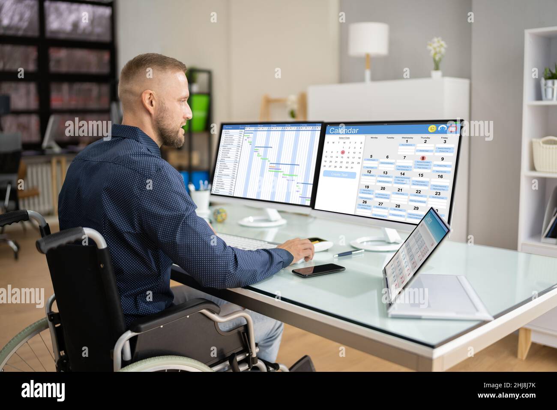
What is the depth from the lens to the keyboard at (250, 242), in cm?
207.0
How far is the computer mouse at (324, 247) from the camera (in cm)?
199.5
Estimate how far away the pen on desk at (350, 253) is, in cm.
194.3
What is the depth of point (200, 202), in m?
2.727
